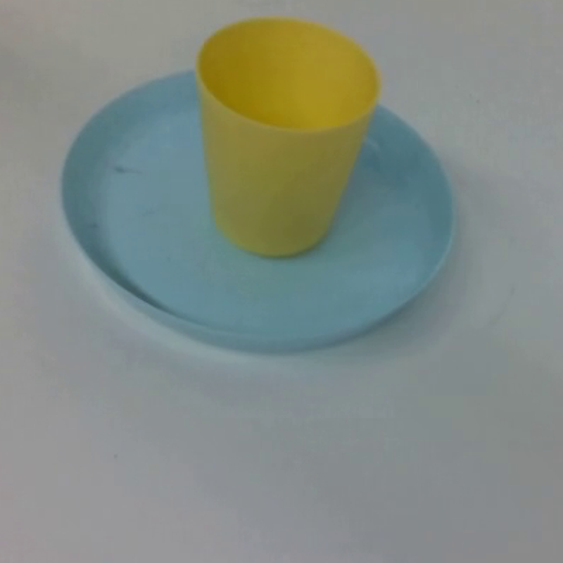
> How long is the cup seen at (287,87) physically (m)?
around 0.100 m
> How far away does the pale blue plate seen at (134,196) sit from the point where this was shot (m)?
around 0.390 m
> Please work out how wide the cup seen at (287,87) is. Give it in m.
around 0.063 m
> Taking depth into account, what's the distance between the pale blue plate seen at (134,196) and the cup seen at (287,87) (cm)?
around 8.5 cm
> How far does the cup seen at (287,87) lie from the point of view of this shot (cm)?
around 37.7 cm
